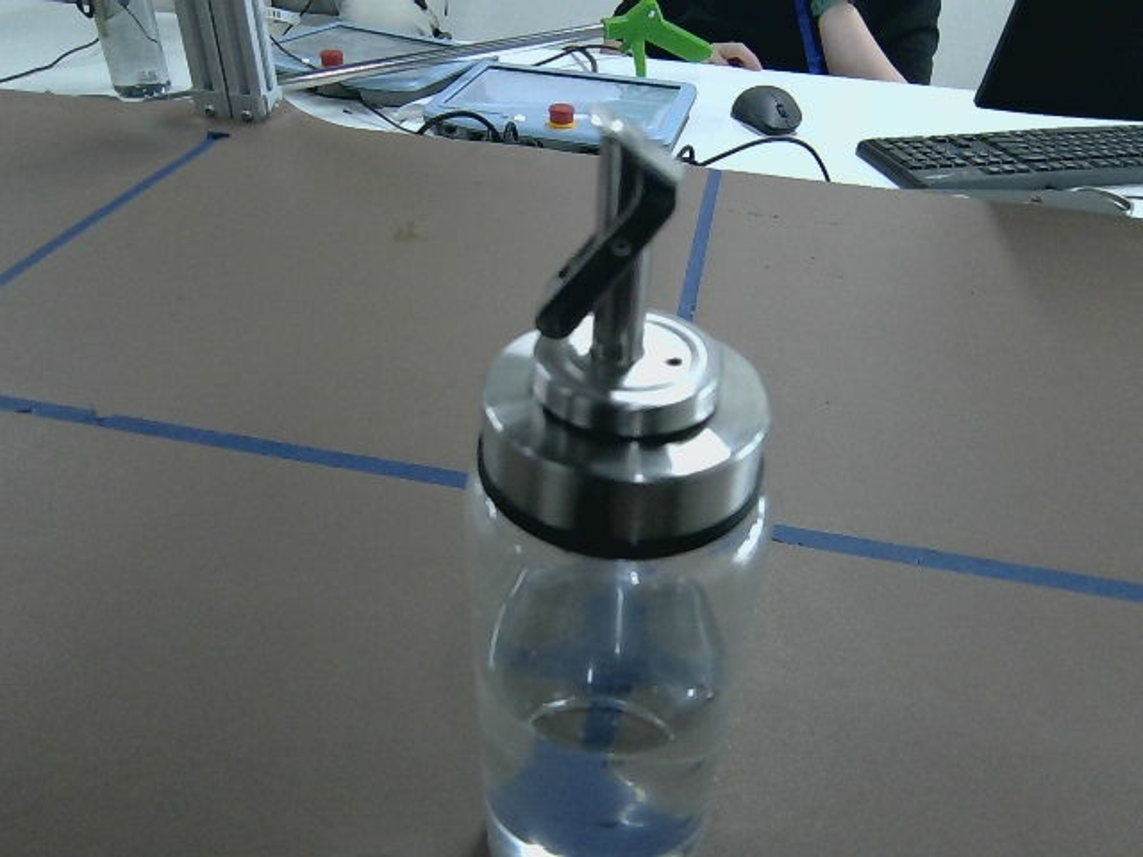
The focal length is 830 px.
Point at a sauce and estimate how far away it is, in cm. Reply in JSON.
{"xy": [599, 759], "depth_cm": 16.8}
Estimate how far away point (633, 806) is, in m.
0.18
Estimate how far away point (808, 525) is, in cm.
35.6
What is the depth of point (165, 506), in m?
0.35
